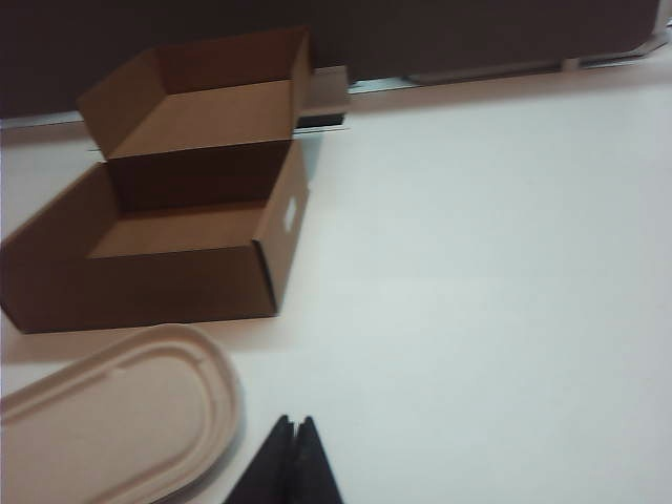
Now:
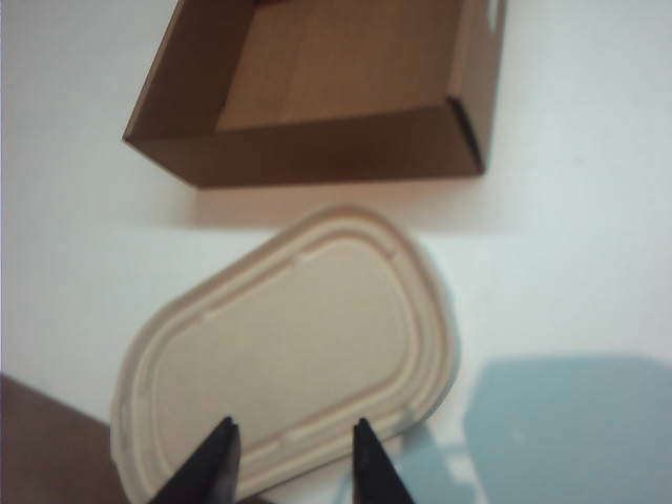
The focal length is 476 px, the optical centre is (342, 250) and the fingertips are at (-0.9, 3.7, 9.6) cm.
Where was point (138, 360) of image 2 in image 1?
out of view
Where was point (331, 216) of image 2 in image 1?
[150, 339]
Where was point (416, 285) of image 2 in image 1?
[216, 379]
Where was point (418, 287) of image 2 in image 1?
[217, 381]
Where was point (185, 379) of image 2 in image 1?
out of view
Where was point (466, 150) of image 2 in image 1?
[263, 284]
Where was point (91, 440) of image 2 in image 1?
out of view
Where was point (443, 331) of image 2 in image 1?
[232, 411]
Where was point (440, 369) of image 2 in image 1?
[224, 440]
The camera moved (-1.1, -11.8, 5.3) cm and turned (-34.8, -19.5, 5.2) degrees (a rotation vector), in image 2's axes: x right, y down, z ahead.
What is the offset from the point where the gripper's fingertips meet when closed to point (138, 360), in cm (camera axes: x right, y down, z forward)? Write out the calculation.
Same point in image 1: out of view, so can't triangulate
Depth by eye ~ 29.3 cm
Right of the camera = (x - centre x) * depth / focal length = (138 - 342) * 29.3 / 476 = -12.6 cm
Down from the camera = (y - centre y) * depth / focal length = (360 - 250) * 29.3 / 476 = 6.8 cm
Offset = (right, down, depth) - fingertips = (-12.6, 6.8, 29.3) - (-0.9, 3.7, 9.6) = (-11.7, 3.1, 19.7) cm
Would closing now pinch that exact spot? no
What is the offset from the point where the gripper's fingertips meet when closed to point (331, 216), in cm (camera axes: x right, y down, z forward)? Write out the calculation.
Same point in image 1: (150, 339)
Lens distortion: small
With the camera's turn undone = (150, 339) rotated by (34.8, 19.5, -5.2) degrees = (314, 48)
Disparity in y = 48 - 216 = -168 px
Pixels from centre = 48 - 250 = -202 px
Depth = (focal length * move down - pixels from centre * move ahead) / disparity = (476 * (-11.8) - (-202) * 5.3) / (-168) = (-5616.8 - (-1070.6)) / (-168) = -4546.2 / (-168) = 27.1 cm
Right of the camera = (x - centre x) * depth / focal length = (331 - 342) * 27.1 / 476 = -0.6 cm
Down from the camera = (y - centre y) * depth / focal length = (216 - 250) * 27.1 / 476 = -1.9 cm
Offset = (right, down, depth) - fingertips = (-0.6, -1.9, 27.1) - (-0.9, 3.7, 9.6) = (0.3, -5.6, 17.5) cm
Would closing now pinch that exact spot? no
